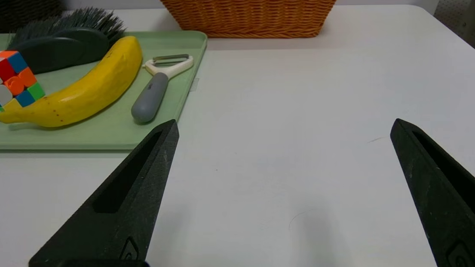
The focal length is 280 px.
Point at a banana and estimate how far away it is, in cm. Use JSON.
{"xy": [75, 103], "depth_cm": 27.6}
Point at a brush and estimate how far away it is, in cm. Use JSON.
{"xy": [65, 41], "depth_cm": 36.5}
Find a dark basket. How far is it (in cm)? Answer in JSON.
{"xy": [17, 3], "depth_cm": 43.8}
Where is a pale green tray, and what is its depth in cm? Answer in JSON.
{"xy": [109, 132], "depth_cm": 28.0}
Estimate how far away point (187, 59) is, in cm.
37.3
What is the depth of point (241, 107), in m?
0.310
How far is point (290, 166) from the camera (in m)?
0.245
